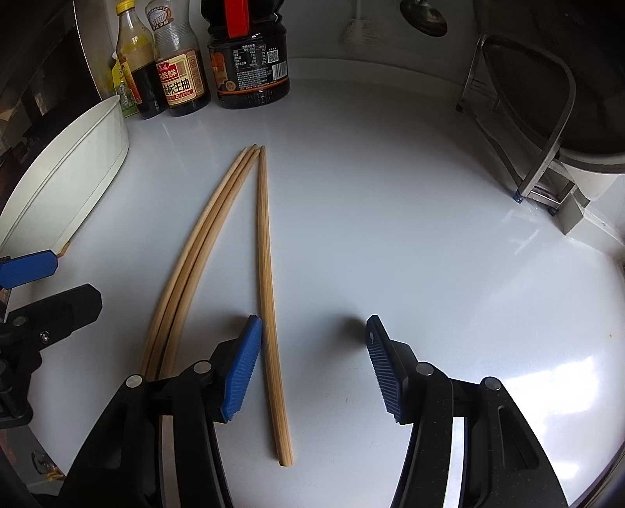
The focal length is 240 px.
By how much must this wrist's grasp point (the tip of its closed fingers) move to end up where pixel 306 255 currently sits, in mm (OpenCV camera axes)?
(-6, -43, 18)

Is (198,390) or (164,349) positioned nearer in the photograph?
(198,390)

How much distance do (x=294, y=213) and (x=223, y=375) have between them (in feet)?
0.388

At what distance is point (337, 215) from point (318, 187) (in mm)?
31

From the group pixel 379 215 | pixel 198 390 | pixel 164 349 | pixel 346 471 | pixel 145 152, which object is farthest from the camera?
pixel 145 152

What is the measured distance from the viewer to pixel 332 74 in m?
0.298

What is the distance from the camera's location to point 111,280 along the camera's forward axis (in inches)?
5.44

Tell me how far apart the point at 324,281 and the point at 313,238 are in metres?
0.031

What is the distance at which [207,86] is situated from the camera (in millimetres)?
254

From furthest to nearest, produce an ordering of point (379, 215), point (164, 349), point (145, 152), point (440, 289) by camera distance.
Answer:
point (145, 152), point (379, 215), point (440, 289), point (164, 349)

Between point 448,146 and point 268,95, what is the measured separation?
22.6 centimetres

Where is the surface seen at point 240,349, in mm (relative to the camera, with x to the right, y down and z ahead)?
(-30, 34, 90)

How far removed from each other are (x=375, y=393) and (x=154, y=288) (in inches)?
5.93

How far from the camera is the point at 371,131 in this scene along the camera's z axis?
220 millimetres

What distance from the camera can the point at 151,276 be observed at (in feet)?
0.460

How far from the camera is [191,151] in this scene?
21.0 centimetres

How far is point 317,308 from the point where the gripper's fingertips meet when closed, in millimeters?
13

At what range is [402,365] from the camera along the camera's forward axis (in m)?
0.079

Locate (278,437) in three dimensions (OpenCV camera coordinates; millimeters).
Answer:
(-18, 85, 96)

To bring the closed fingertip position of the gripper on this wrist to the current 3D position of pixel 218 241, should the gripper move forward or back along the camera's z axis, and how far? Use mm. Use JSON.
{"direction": "forward", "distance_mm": 24}

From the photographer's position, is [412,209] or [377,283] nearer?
[377,283]

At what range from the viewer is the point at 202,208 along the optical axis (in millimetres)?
168

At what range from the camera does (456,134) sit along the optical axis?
0.765 ft

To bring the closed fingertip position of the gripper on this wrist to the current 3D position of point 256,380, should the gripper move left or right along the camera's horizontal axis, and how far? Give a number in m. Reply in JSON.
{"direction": "left", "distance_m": 0.031}

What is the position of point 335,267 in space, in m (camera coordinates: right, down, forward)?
(0.013, 0.000, 0.144)

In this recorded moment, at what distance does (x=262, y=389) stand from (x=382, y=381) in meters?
0.061
